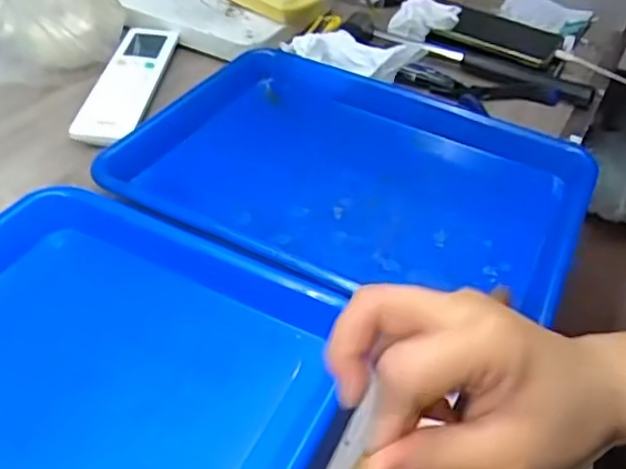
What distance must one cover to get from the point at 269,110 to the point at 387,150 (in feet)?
0.376

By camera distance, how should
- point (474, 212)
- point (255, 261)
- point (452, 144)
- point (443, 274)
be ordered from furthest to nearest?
point (452, 144), point (474, 212), point (443, 274), point (255, 261)

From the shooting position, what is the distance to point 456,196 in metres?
0.508

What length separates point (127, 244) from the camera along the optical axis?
40.7cm

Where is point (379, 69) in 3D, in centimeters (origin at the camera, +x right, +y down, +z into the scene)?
(6.2, -15.4, 58.5)

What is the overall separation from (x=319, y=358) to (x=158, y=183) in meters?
0.172

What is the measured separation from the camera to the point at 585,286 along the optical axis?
1478mm

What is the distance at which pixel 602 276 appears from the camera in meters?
1.473

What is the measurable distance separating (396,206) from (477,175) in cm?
9.3

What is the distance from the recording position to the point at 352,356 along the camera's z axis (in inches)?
9.45

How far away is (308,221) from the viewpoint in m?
0.464

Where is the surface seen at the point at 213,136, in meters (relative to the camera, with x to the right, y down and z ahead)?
(-0.080, -0.079, 0.508)

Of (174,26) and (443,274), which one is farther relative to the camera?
(174,26)

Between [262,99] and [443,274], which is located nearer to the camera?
[443,274]

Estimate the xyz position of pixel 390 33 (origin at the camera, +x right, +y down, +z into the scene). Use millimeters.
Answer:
(82, -214, 670)

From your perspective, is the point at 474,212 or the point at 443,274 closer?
the point at 443,274

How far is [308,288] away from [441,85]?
1.062ft

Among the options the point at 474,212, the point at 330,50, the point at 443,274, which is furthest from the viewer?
the point at 330,50

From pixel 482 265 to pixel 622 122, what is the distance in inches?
55.03

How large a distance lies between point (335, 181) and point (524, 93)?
0.822ft

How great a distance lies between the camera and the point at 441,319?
235 millimetres

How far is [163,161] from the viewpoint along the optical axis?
0.461 m

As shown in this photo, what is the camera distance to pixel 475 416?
0.231 m
